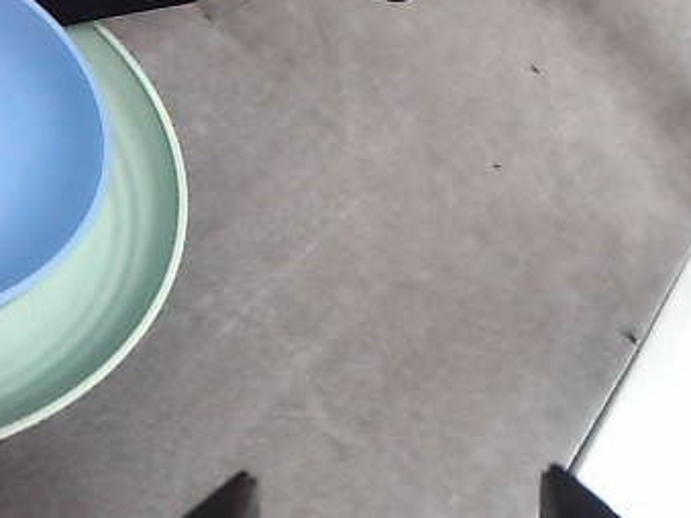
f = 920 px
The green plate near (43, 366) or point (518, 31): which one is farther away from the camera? Point (518, 31).
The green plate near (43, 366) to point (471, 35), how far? About 302 mm.
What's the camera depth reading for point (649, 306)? About 452 mm.
